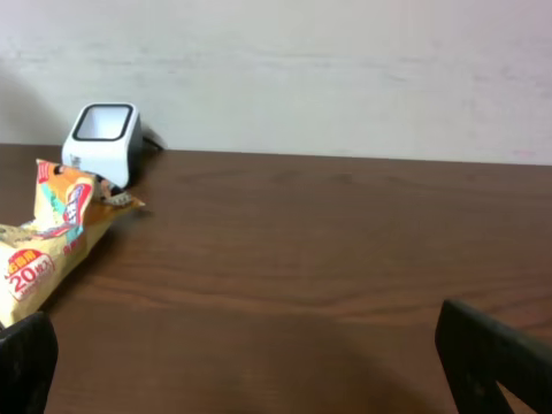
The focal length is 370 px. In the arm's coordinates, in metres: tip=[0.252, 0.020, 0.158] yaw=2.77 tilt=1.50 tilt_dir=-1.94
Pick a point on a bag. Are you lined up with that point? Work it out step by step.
Bag: at (17, 255)
Where the gripper would land if lowered straight down: below the picture
Error right in the picture ~ -0.182 m
Error up in the picture ~ 0.177 m
Picture right, in the arm's axes = (cos(yaw), sin(yaw)) = (cos(2.77), sin(2.77)) = (-0.932, 0.363)
Picture up, in the arm's axes = (-sin(yaw), cos(yaw)) = (-0.363, -0.932)
Move = error right * picture right + error up * picture up = -0.182 * (-0.932, 0.363) + 0.177 * (-0.363, -0.932) = (0.105, -0.231) m
Goal = tip + move = (0.252, 0.020) + (0.105, -0.231) = (0.357, -0.211) m
Distance to move = sqrt(0.105**2 + (-0.231)**2) = 0.254 m
Lined up (within 0.02 m)? 0.254 >= 0.02, so no
